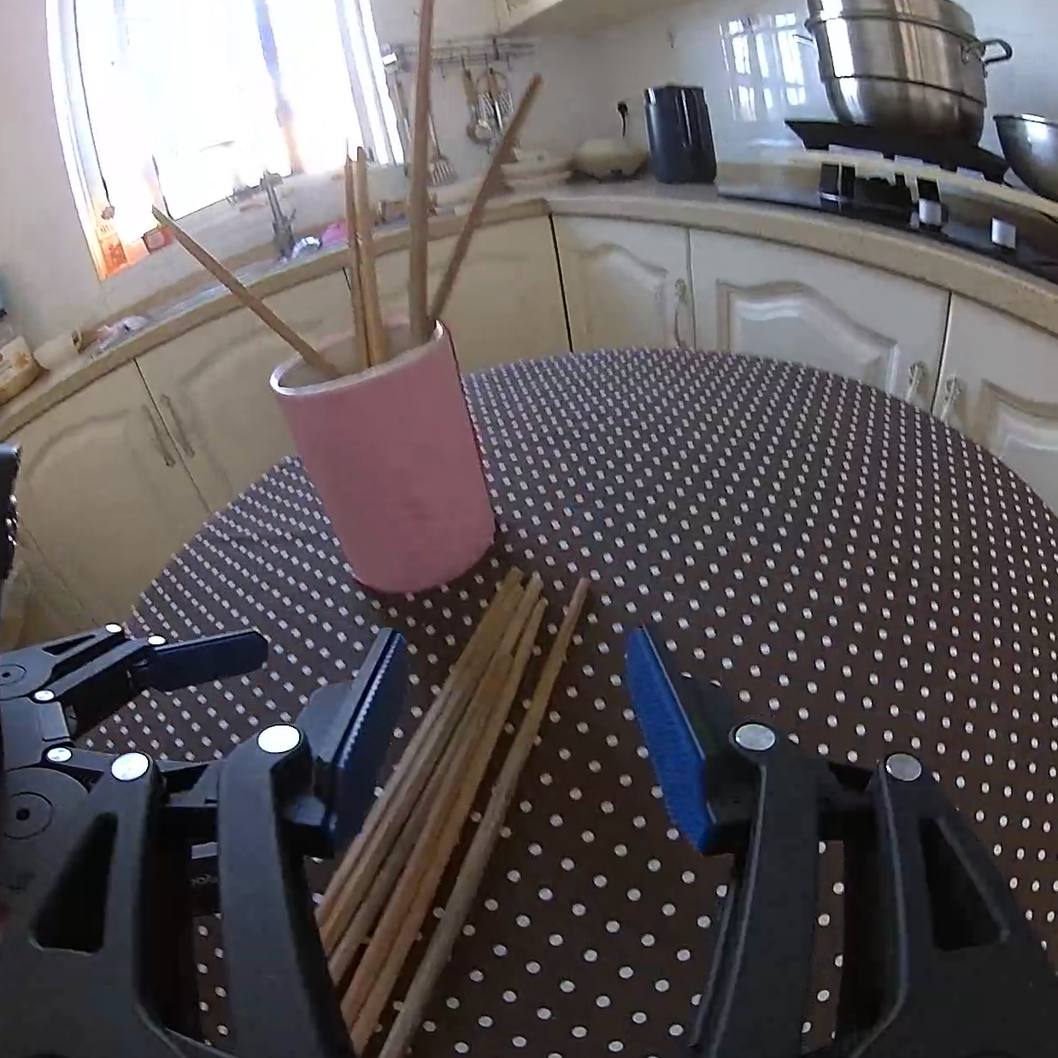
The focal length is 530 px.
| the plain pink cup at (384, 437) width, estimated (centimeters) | 8 |
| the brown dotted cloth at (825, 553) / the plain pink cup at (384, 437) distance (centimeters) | 20 |
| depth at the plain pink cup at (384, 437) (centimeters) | 20 |
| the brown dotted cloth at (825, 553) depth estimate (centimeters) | 22 |
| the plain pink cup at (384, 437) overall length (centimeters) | 12 |
